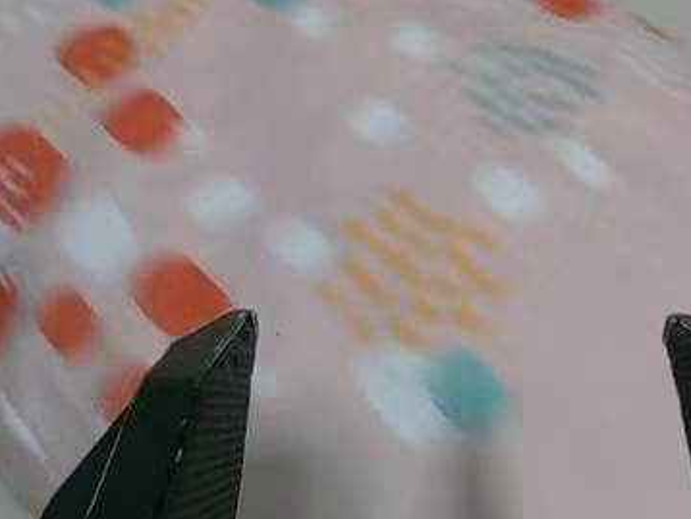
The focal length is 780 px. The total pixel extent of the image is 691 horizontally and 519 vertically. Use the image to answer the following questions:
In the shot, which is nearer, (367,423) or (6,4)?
(367,423)

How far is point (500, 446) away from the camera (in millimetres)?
230

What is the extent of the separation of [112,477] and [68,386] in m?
0.188

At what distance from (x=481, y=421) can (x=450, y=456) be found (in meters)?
0.014

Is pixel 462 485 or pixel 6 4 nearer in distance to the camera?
pixel 462 485

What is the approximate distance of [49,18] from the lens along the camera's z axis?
0.321 m

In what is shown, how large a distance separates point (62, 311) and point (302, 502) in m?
0.102

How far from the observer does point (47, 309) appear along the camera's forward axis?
266 millimetres

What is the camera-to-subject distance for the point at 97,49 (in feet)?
1.020

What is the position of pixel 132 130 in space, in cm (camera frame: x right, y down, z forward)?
(-7.7, -4.7, 28.9)

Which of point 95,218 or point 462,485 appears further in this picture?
point 95,218

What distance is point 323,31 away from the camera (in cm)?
30.4

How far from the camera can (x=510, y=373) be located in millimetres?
240

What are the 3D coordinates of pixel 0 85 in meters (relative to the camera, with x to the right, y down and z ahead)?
(-0.133, -0.068, 0.312)

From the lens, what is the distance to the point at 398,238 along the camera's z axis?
0.260 m

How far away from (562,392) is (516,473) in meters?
0.030

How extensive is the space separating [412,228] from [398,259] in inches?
0.50

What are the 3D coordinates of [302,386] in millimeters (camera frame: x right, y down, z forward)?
(-13, 38, 240)

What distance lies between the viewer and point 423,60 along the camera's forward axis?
0.298 m

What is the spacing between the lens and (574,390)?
0.239 metres

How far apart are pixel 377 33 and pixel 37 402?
0.180 m
